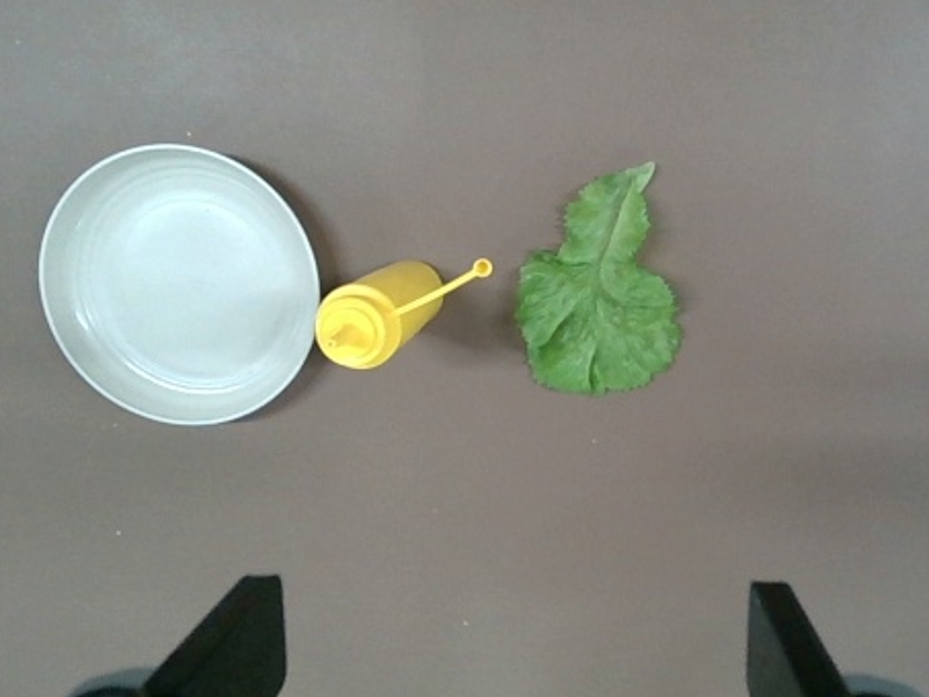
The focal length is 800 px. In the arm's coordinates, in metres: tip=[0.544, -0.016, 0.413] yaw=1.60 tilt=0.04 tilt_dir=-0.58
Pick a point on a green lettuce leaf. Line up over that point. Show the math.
Green lettuce leaf: at (595, 316)
Spot straight below the gripper: (568, 311)
Gap right in the image: about 0.019 m
Gap up in the image: about -0.005 m
Image right, in the arm's axes = (cos(yaw), sin(yaw)) = (cos(1.60), sin(1.60)) = (-0.029, 1.000)
Image up, in the arm's axes = (-sin(yaw), cos(yaw)) = (-1.000, -0.029)
Move = gap right * image right + gap up * image up = 0.019 * (-0.029, 1.000) + (-0.005) * (-1.000, -0.029) = (0.004, 0.019) m
Target = tip + move = (0.544, -0.016) + (0.004, 0.019) = (0.548, 0.003) m
Distance to move = sqrt(0.004^2 + 0.019^2) = 0.019 m
Lined up to begin with (within 0.02 m)? 0.019 < 0.02, so yes
